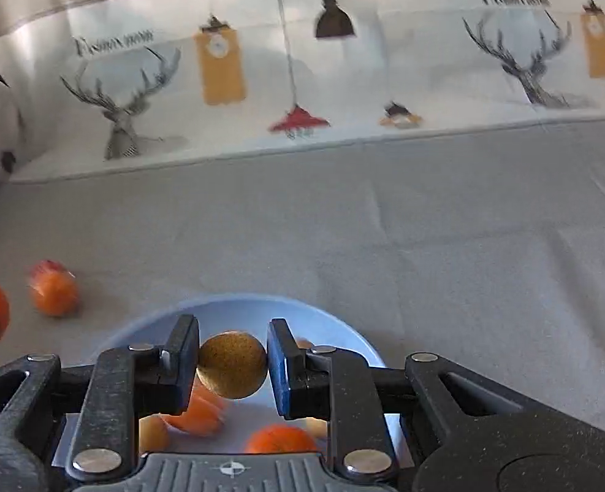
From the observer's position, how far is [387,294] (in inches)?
13.53

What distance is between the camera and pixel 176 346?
108mm

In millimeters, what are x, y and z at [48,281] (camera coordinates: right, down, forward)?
(-208, 32, 338)

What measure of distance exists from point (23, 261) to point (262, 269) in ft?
0.839

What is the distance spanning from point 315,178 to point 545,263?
0.253 meters

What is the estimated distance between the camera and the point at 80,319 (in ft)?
1.133

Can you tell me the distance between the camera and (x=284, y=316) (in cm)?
30.7

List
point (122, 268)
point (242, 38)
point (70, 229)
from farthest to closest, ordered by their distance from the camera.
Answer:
point (242, 38)
point (70, 229)
point (122, 268)

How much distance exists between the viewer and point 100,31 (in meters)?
0.578

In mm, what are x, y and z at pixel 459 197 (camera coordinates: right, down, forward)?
(155, -46, 432)

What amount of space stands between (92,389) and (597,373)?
301 millimetres

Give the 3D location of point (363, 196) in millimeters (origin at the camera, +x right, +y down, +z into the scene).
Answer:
(60, -48, 449)

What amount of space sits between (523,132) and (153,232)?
457 mm

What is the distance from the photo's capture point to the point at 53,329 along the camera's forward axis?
0.336m

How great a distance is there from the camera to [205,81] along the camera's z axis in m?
0.614

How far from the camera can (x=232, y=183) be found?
503 mm

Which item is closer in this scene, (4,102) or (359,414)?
(359,414)

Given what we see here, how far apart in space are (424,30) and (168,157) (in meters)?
0.400

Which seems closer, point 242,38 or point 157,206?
point 157,206

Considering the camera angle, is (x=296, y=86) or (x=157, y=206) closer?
(x=157, y=206)

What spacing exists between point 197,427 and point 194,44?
0.534 m

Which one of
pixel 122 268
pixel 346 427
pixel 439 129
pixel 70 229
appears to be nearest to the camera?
pixel 346 427

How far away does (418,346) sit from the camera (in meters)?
0.301
